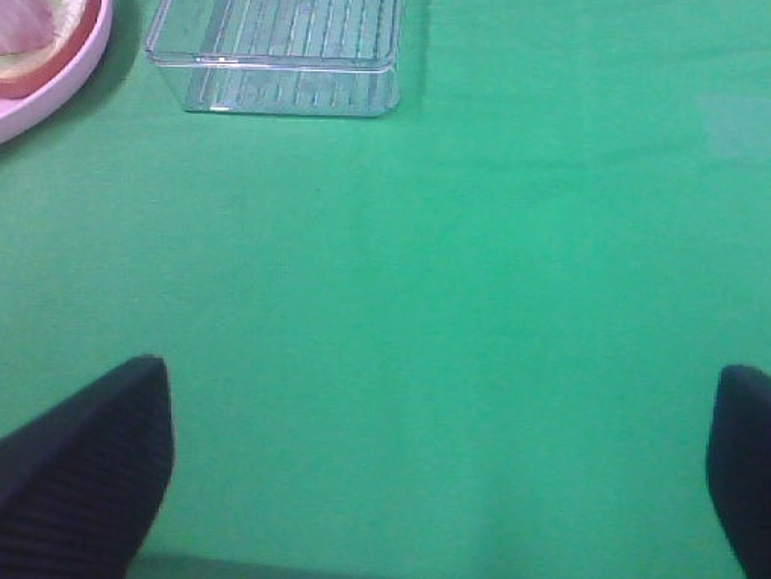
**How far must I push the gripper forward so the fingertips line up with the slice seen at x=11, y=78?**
32.1 cm

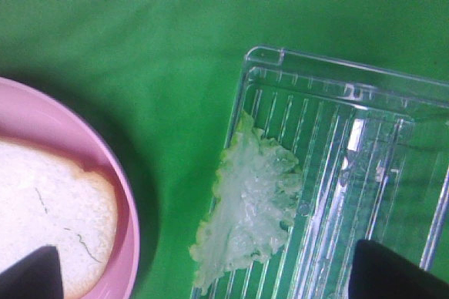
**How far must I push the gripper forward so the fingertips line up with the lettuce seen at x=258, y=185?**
14.4 cm

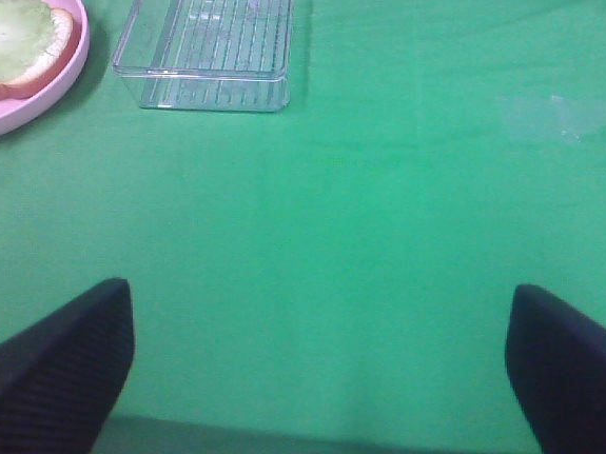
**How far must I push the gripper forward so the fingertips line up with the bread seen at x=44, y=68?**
33.2 cm

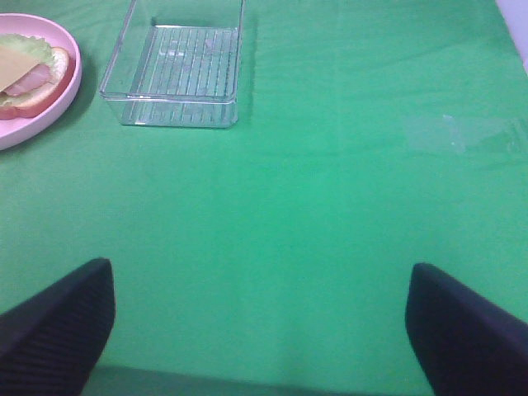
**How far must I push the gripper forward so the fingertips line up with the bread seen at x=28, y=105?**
32.2 cm

